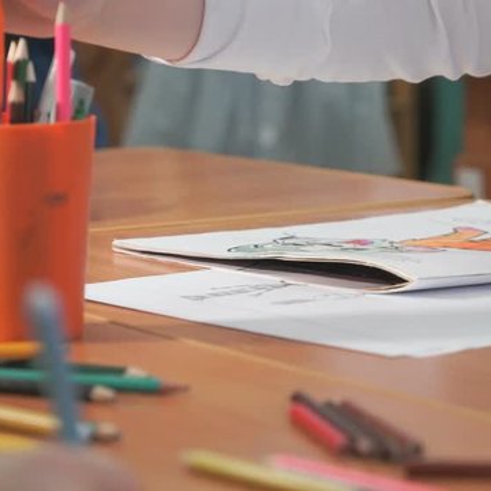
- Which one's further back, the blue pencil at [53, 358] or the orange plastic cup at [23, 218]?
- the orange plastic cup
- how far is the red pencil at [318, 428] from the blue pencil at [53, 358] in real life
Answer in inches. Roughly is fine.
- 10 inches
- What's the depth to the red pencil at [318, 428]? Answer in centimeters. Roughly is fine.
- 116 centimeters
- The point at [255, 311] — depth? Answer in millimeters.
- 1450 millimeters
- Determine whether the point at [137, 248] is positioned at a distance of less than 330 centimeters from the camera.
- yep
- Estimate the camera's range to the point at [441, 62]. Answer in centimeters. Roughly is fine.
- 195 centimeters
